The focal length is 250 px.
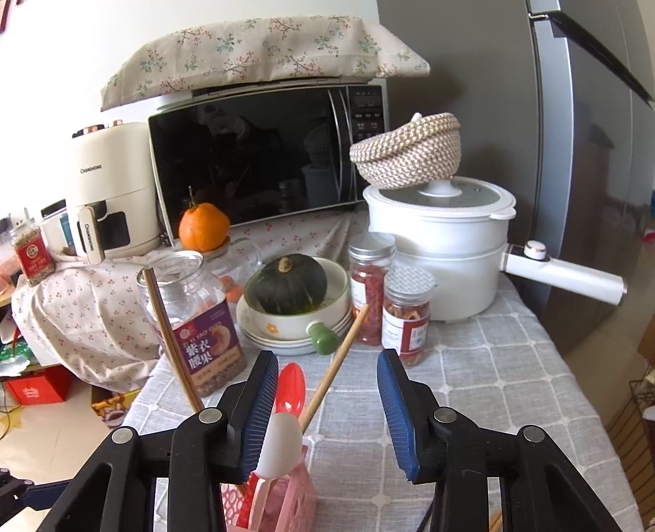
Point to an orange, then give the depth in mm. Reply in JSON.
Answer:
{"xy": [204, 225], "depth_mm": 414}

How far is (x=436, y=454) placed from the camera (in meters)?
0.065

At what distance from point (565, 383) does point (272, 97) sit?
2.124ft

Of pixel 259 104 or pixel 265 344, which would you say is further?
pixel 259 104

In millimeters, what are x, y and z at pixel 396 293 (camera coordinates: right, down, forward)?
(73, 19, 323)

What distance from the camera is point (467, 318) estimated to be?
1.445ft

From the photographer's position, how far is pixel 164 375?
0.382 metres

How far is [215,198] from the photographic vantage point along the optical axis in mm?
527

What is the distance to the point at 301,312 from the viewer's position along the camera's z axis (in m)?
0.393

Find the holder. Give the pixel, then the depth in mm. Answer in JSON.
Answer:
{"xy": [287, 499], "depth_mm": 149}

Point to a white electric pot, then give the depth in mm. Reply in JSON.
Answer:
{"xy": [442, 246], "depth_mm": 369}

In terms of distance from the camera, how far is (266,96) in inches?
18.47

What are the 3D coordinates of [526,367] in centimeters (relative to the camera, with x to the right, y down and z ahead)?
(26.6, 12.4, 33.2)

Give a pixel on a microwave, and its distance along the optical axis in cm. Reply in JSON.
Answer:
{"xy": [266, 156], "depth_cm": 52.4}

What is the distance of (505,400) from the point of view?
296 millimetres

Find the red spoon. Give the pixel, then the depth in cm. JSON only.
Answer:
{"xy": [290, 389], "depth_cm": 18.1}

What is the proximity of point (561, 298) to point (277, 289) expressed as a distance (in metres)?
0.579

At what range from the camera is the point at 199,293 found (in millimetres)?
321

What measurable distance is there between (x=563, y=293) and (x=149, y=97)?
0.868 metres

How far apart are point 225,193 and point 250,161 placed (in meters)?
0.075

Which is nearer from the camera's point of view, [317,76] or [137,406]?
[137,406]

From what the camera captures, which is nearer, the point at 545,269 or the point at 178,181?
the point at 545,269

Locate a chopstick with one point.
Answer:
[336,364]
